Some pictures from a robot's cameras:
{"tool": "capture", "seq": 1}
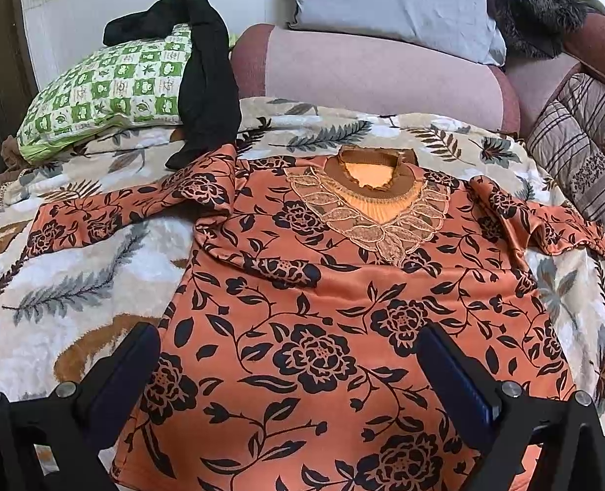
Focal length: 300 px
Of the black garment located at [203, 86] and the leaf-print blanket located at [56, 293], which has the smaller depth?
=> the leaf-print blanket
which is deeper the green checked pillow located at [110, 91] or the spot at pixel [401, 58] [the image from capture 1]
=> the spot at pixel [401, 58]
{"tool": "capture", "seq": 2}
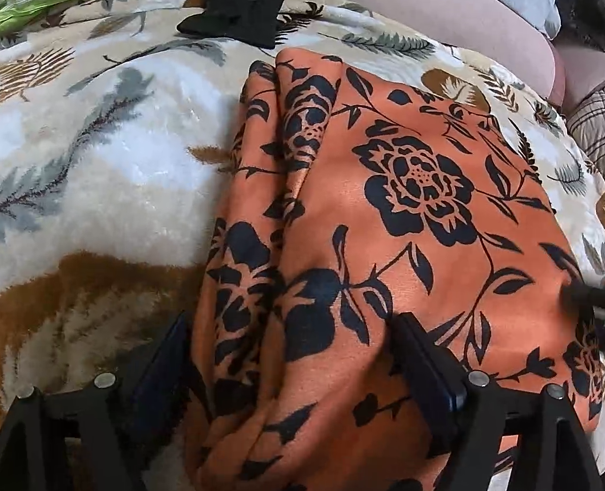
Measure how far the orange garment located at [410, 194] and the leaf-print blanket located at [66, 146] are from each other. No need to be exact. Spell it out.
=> eight inches
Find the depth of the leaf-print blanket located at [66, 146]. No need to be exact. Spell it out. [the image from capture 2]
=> six inches
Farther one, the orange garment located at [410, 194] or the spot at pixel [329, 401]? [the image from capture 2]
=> the orange garment located at [410, 194]
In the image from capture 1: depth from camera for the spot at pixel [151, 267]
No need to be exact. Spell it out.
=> twelve inches
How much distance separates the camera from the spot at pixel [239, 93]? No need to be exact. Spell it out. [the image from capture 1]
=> twenty-four inches
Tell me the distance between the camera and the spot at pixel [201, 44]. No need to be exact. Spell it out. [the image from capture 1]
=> twenty inches
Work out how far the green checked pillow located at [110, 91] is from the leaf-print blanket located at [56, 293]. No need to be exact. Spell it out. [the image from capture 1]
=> fifteen inches
